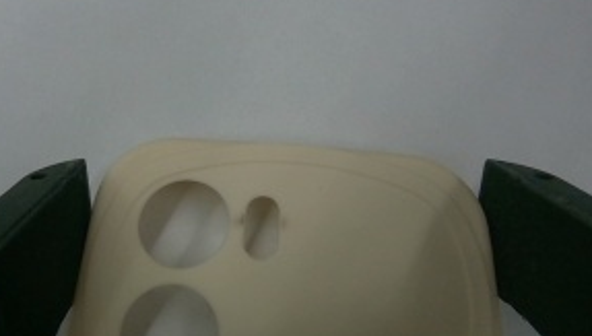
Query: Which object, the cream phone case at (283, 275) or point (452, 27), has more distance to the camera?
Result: point (452, 27)
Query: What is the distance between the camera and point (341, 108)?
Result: 116 mm
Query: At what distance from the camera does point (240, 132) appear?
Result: 111 mm
